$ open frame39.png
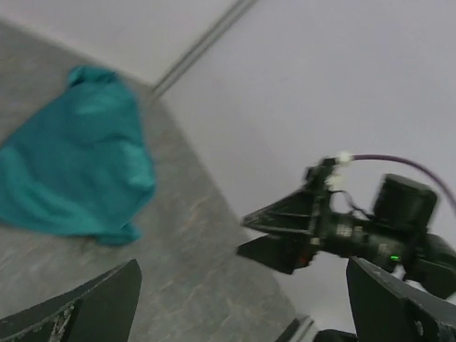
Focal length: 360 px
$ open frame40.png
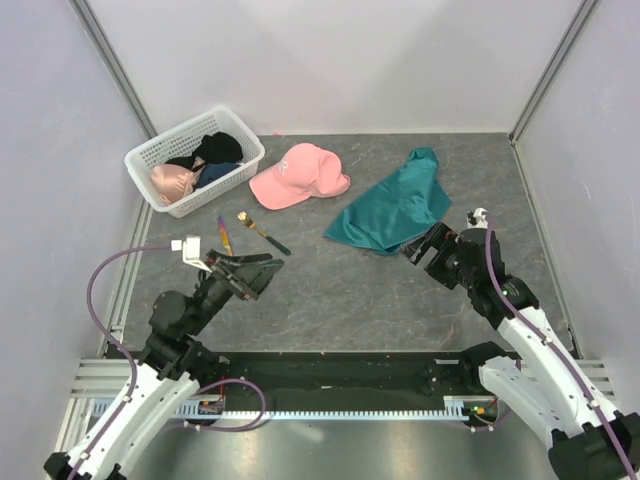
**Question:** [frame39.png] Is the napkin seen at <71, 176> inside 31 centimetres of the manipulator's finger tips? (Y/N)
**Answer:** N

